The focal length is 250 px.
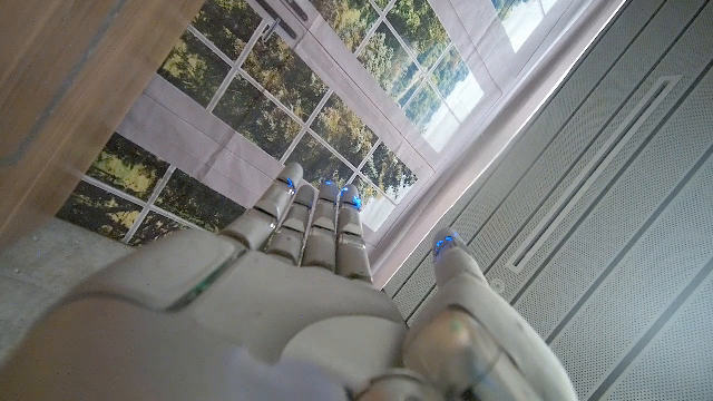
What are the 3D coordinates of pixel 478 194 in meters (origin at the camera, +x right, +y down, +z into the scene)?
(0.783, -0.093, 1.660)

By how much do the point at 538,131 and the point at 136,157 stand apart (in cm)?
196.1

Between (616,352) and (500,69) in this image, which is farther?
(616,352)

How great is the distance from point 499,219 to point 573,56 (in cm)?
83.1

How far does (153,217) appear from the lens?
24.80 inches

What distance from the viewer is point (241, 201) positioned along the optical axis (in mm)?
685

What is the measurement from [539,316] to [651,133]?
3.154 feet

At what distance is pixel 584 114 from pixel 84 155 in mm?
2100

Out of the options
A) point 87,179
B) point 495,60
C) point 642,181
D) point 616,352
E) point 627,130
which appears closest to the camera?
point 87,179

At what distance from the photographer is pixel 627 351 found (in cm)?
90.3

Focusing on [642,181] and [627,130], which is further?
[627,130]

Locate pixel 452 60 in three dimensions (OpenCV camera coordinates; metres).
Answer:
(0.274, -0.409, 0.742)

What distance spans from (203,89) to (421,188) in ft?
2.220

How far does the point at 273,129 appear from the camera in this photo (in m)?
0.648

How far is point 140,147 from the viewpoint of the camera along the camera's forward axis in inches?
22.35

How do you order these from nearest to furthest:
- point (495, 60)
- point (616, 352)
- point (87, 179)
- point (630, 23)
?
point (87, 179) → point (495, 60) → point (616, 352) → point (630, 23)

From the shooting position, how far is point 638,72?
1.353m

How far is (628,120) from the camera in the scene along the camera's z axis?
1.267m

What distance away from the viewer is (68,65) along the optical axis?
0.294 meters

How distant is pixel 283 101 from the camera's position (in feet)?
2.077

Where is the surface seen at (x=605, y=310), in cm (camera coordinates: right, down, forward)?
(97.0, 36.9, 99.0)

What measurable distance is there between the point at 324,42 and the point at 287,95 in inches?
5.85

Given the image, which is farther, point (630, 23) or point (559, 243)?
point (630, 23)
